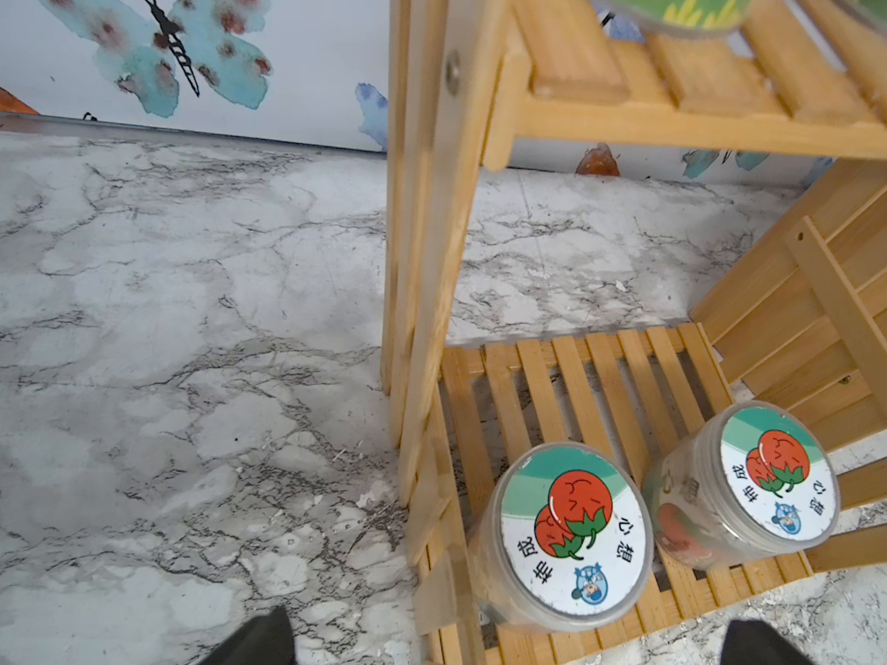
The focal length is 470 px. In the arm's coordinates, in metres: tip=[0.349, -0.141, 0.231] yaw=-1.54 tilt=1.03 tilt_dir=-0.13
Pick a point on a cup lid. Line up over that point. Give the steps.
Cup lid: at (575, 536)
Spot straight below the gripper: (459, 651)
Error right in the image ≈ 0.062 m
Error up in the image ≈ 0.047 m
Image right, in the arm's axes = (cos(yaw), sin(yaw)) = (cos(-1.54), sin(-1.54)) = (0.031, -1.000)
Image up, in the arm's axes = (-sin(yaw), cos(yaw)) = (1.000, 0.031)
Move = error right × image right + error up × image up = 0.062 × (0.031, -1.000) + 0.047 × (1.000, 0.031) = (0.049, -0.061) m
Target = tip + move = (0.349, -0.141) + (0.049, -0.061) = (0.398, -0.202) m
Distance to move = √(0.049² + (-0.061)²) = 0.078 m
Lined up before the move (within 0.02 m)? 0.078 ≥ 0.02, so no
